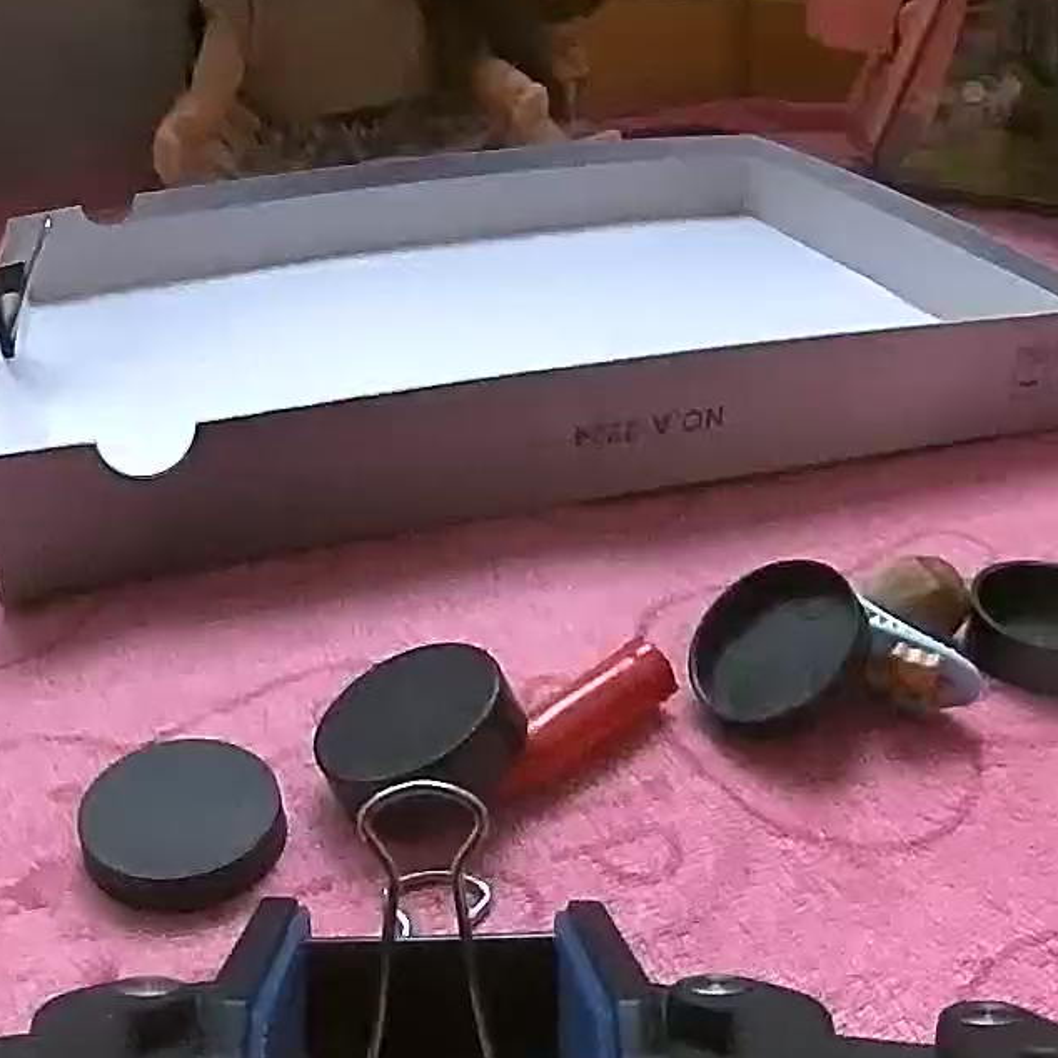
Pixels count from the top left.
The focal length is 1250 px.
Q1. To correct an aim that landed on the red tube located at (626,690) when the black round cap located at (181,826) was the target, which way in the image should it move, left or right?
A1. left

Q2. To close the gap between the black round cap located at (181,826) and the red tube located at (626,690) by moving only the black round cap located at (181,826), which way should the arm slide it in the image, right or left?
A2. right

